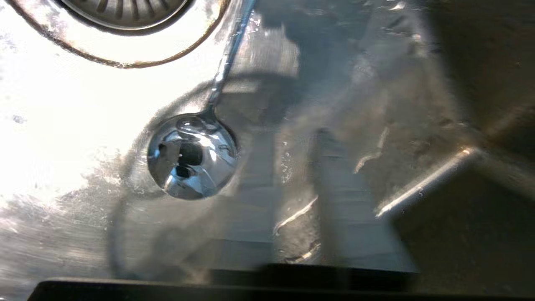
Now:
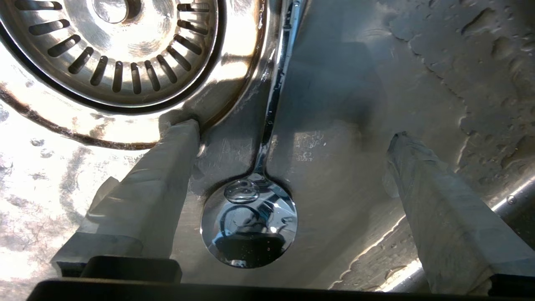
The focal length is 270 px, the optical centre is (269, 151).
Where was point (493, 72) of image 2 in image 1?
[409, 68]
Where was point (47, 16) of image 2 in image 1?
out of view
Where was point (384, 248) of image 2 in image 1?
[311, 216]
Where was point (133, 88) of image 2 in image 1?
[117, 11]
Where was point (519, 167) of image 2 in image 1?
[427, 161]
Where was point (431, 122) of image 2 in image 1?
[359, 101]
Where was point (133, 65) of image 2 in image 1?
out of view
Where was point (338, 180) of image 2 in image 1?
[277, 136]
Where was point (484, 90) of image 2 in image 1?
[401, 83]
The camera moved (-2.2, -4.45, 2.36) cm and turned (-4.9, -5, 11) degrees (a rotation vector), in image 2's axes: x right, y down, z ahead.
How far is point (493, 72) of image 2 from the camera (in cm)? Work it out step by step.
In image 1: (409, 68)
Lens distortion: small
With the camera's turn undone = (409, 68) rotated by (4.9, 5, -11) degrees = (423, 7)
Disparity in x = 423 - 493 = -70 px
Pixels from centre = 423 - 269 = 154 px
Depth = (focal length * move right - pixels from centre * move ahead) / disparity = (270 * (-2.2) - 154 * 2.36) / (-70) = (-594 - 363.44) / (-70) = -957.44 / (-70) = 13.7 cm
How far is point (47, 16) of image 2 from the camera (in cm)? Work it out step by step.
In image 1: out of view, so can't triangulate
Depth by eye ≈ 10.8 cm
